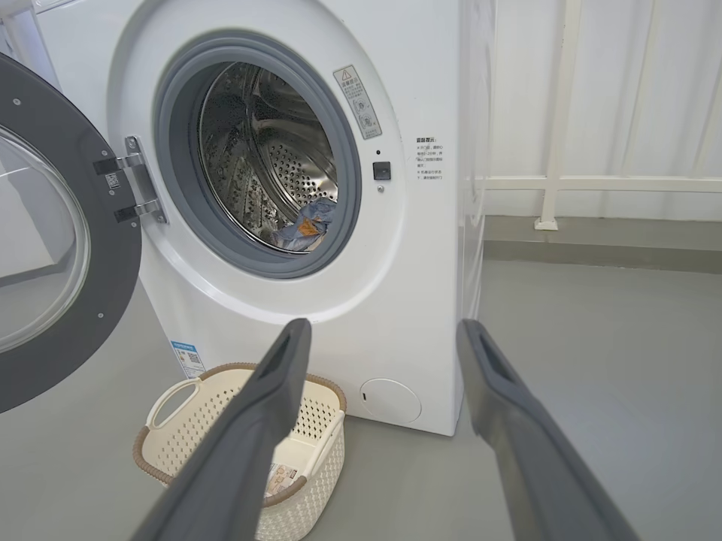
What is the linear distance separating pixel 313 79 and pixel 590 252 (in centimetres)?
104.0

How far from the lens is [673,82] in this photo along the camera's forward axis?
92.9 centimetres

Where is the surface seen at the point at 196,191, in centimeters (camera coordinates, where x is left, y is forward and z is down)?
(25.7, 58.5, -12.4)

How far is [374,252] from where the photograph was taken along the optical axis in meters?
0.491

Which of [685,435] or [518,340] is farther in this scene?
[518,340]

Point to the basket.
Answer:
(191, 442)

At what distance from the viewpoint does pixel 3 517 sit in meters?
0.566

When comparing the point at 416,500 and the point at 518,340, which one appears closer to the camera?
the point at 416,500

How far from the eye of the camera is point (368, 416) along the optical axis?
0.628 metres

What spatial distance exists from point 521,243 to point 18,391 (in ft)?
3.894

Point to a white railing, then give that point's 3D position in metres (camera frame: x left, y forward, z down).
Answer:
[643, 184], at (-0.820, 1.040, -0.250)

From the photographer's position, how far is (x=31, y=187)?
0.428 m

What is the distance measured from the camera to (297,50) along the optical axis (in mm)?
403

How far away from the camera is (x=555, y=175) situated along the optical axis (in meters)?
1.084

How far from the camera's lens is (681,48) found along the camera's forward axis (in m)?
0.890

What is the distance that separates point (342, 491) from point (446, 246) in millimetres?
394

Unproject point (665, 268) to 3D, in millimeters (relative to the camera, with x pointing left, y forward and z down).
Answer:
(-898, 1052, -5)

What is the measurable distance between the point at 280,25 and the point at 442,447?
0.627 metres

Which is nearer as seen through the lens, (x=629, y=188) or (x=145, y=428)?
(x=145, y=428)
